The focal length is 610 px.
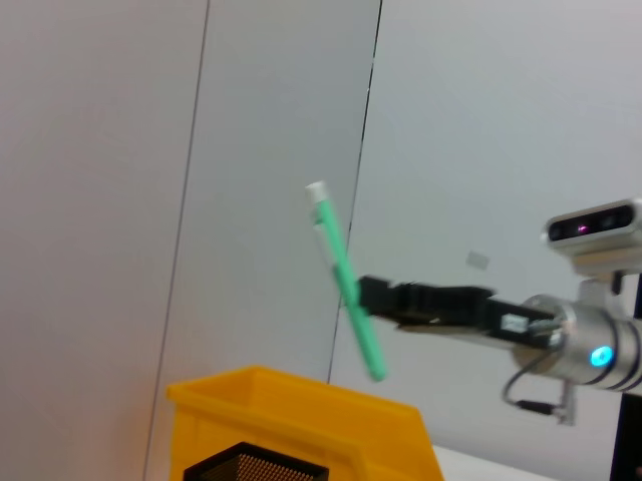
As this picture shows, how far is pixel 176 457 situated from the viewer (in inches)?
20.72

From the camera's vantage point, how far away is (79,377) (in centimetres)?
50.1

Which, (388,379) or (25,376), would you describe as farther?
(388,379)

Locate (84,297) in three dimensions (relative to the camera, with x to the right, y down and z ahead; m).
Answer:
(-0.184, 0.043, 0.495)

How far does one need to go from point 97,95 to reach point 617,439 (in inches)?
29.99

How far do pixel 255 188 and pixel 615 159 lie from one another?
47.8cm

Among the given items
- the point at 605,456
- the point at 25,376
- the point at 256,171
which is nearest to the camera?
the point at 25,376

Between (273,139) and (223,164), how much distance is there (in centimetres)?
10.1

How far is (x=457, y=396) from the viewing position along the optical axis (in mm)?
875

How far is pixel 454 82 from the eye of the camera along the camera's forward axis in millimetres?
895

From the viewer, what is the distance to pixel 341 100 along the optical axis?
34.11 inches

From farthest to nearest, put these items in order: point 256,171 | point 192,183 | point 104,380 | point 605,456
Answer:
point 605,456 → point 256,171 → point 192,183 → point 104,380

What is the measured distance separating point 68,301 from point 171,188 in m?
0.142

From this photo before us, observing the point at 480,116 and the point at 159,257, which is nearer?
the point at 159,257

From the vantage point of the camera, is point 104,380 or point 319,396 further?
point 319,396

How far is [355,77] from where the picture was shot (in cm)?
89.8

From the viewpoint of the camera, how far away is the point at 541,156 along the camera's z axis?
2.769 feet

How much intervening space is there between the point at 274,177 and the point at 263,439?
337mm

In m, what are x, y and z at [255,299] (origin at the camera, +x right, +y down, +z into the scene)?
(-0.070, 0.066, 0.723)

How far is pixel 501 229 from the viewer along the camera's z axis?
86.0cm

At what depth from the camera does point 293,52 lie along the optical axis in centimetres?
73.0

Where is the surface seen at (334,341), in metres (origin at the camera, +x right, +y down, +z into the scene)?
(0.031, 0.153, 0.948)

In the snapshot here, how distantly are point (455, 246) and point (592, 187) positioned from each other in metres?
0.193
